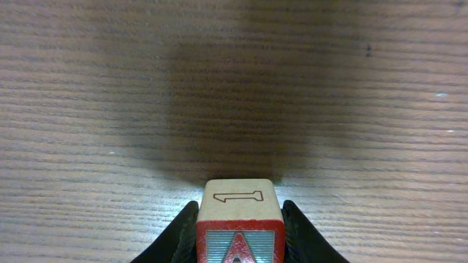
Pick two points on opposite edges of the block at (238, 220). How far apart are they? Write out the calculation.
True size ≈ 2.8 cm
Edges: (197, 220), (283, 220)
Size in the image = 283 - 197 = 86 px
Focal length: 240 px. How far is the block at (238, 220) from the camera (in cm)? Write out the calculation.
Distance = focal length × true size / size in the image = 240 × 2.8 / 86 = 7.8 cm
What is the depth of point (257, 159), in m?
0.11
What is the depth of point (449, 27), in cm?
9.5
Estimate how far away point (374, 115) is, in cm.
10.3
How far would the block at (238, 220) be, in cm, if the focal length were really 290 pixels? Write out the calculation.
Distance = focal length × true size / size in the image = 290 × 2.8 / 86 = 9.4 cm
